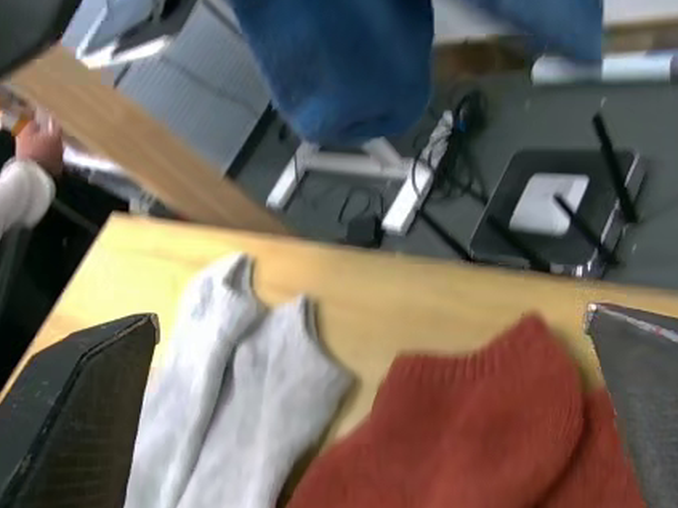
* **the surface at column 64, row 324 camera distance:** 21.4 inches
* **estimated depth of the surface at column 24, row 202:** 39.8 inches
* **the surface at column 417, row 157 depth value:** 51.1 inches
